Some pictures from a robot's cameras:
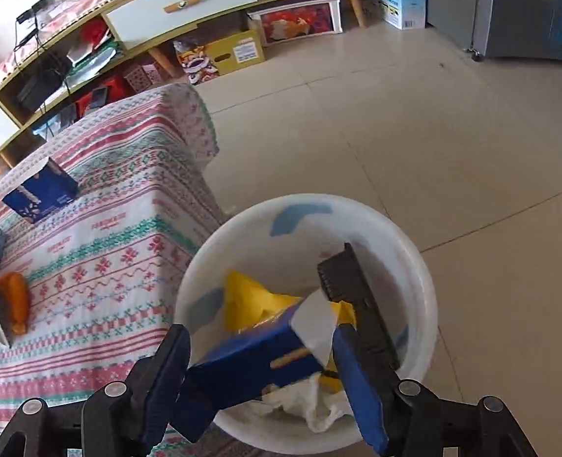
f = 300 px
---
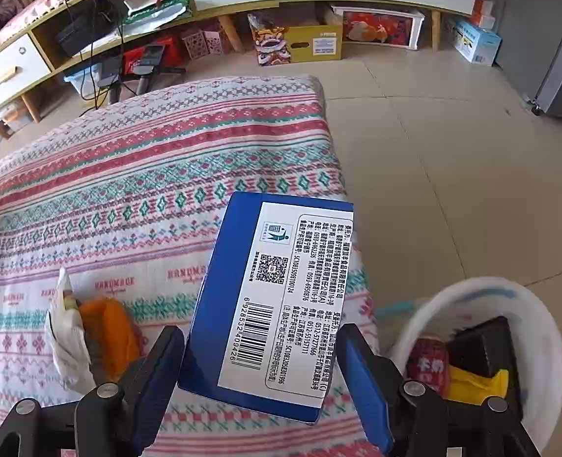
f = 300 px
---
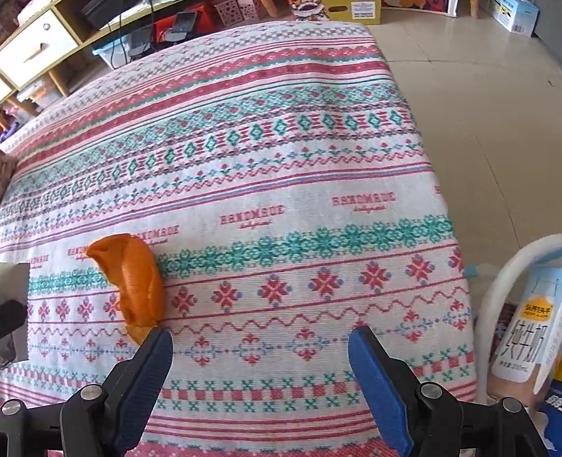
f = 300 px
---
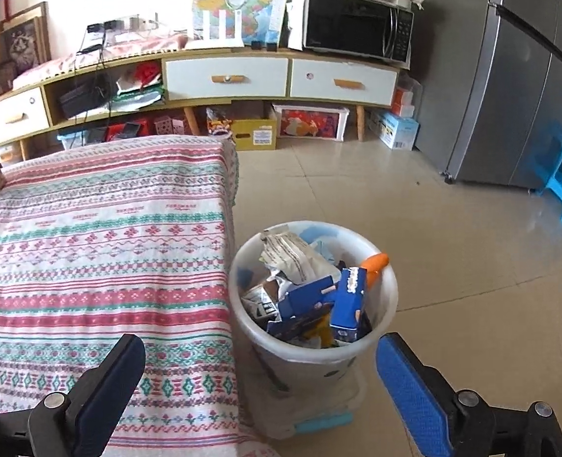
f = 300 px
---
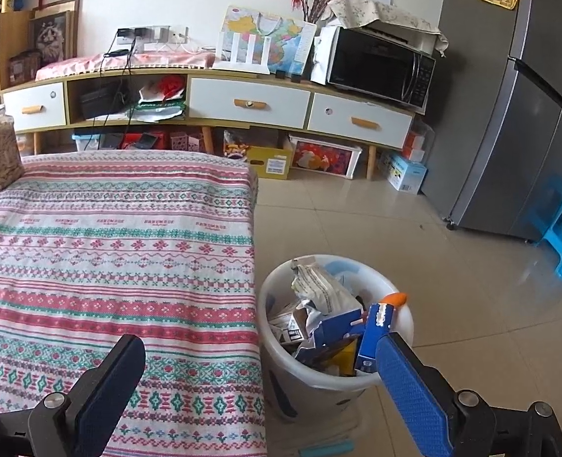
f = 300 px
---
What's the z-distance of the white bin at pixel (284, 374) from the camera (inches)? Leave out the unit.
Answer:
11.4
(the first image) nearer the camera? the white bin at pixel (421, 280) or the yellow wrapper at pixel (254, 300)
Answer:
white bin
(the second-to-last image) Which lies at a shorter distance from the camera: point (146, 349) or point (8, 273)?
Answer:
point (146, 349)
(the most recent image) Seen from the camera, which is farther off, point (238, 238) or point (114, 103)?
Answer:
point (114, 103)
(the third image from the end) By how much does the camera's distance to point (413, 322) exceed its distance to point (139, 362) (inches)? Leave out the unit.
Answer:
2.6
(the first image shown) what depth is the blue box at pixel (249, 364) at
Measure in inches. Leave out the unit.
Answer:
4.0
